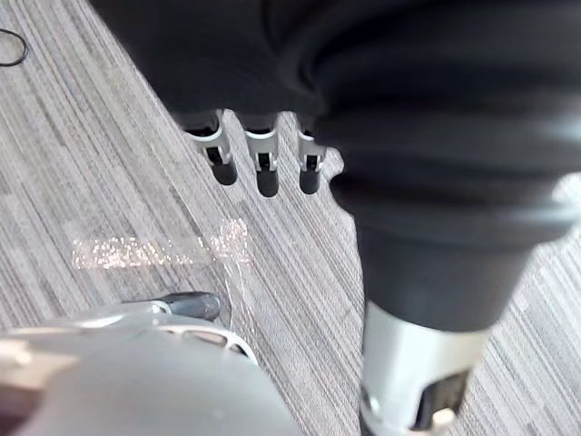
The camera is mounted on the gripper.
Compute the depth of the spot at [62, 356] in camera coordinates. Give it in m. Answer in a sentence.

The camera is separated from the spot at [62, 356] by 0.179 m.

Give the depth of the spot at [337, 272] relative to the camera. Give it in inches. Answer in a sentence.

The estimated depth of the spot at [337, 272] from the camera is 24.2 in.

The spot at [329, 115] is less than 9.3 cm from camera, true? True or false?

true

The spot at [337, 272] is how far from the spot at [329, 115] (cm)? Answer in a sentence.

From the spot at [329, 115] to the spot at [337, 272] it is 57.1 cm.

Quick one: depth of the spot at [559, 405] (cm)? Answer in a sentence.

Looking through the camera, the spot at [559, 405] is about 67.2 cm away.

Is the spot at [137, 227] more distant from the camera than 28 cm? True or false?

true

